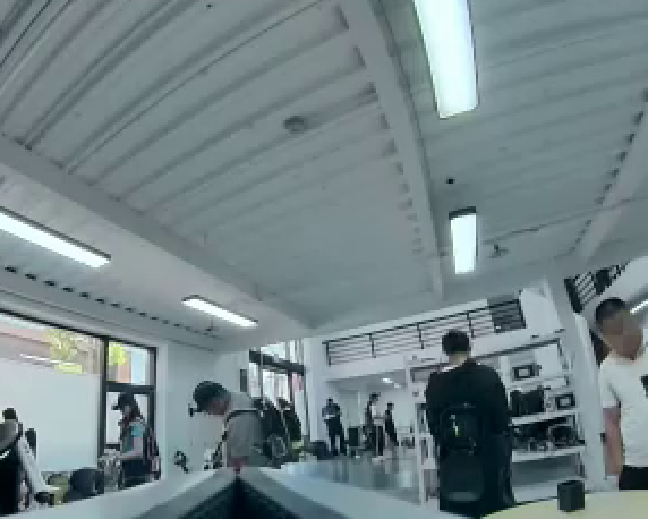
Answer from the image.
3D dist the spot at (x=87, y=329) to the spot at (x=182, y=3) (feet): 13
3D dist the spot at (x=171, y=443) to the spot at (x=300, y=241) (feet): 11
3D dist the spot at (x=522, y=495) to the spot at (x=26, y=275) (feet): 19
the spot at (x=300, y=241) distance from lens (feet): 10
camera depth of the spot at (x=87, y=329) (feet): 11
